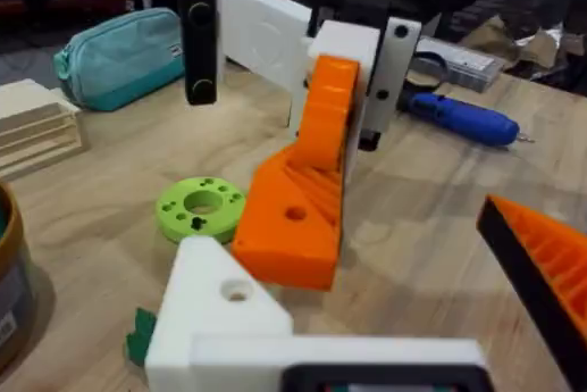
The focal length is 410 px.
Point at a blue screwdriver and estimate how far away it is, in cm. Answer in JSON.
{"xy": [464, 114], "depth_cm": 59.2}
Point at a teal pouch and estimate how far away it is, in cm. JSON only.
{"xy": [118, 53], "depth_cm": 56.4}
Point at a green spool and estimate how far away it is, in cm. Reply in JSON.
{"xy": [201, 206], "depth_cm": 42.6}
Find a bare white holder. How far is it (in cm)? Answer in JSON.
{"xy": [216, 307], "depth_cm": 10.6}
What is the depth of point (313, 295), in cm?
35.5
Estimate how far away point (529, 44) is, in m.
1.437
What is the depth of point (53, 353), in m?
0.291
